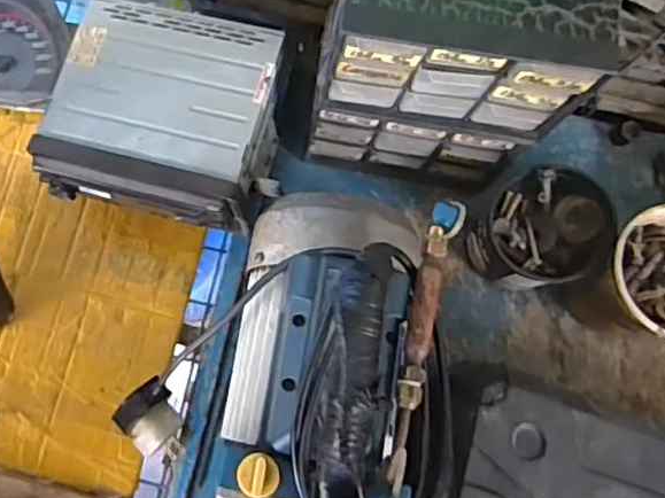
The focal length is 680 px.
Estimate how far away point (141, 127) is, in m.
0.55
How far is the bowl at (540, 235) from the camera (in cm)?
59.5
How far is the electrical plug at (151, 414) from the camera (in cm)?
57.1
